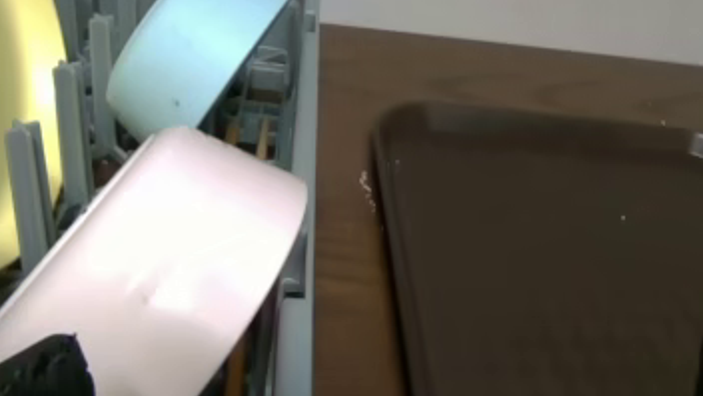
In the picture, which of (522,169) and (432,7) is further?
(432,7)

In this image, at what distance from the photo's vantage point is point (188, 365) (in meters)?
0.163

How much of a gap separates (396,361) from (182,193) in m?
0.158

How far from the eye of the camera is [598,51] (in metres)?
0.638

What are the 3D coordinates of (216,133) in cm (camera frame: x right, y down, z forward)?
(-8.4, -4.1, 40.8)

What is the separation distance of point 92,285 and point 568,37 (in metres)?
0.568

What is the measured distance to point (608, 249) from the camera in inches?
15.15

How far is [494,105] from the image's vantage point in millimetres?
519

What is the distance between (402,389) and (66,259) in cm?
17.0

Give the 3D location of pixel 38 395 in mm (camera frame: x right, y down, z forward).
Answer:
(-43, 27, 94)

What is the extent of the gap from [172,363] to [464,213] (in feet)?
0.847

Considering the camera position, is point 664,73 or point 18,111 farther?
point 664,73

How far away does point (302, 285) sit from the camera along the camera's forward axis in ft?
0.645

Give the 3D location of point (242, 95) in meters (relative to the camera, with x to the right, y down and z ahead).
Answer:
(-0.075, -0.072, 0.450)

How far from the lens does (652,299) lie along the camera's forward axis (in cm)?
35.7

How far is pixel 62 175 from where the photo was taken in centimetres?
32.7

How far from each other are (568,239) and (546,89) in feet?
0.691

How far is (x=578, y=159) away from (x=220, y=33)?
0.284 metres

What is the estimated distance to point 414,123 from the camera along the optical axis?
18.40 inches

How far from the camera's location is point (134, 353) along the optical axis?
162 mm

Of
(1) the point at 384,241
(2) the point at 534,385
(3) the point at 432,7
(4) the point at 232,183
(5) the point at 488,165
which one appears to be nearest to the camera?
(4) the point at 232,183

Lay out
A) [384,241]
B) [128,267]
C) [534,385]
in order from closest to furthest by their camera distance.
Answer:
[128,267], [534,385], [384,241]
